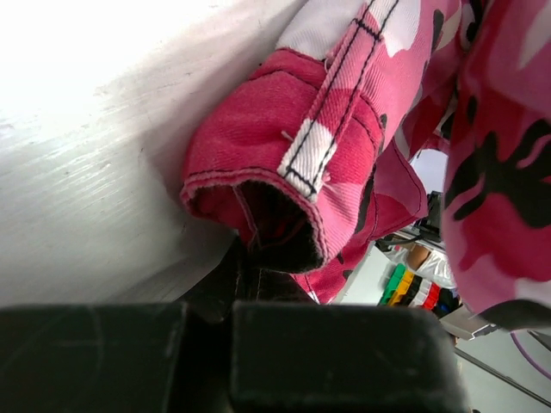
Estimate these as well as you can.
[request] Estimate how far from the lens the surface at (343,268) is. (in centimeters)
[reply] About 21.3 cm.
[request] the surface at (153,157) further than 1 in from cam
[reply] Yes.
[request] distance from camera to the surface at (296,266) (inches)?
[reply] About 3.9 in.
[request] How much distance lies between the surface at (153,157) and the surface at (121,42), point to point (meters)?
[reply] About 0.027 m.
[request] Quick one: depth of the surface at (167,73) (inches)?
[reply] About 2.9 in.
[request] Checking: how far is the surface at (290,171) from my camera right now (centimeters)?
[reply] About 7.2 cm.
